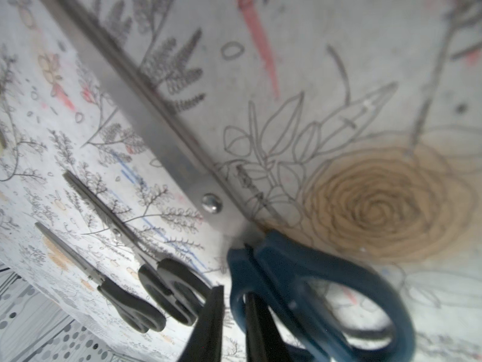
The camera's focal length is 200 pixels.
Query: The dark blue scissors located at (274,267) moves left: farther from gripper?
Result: No
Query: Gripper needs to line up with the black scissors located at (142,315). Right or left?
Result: Left
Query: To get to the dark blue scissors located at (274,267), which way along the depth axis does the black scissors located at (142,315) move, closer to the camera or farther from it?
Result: Closer
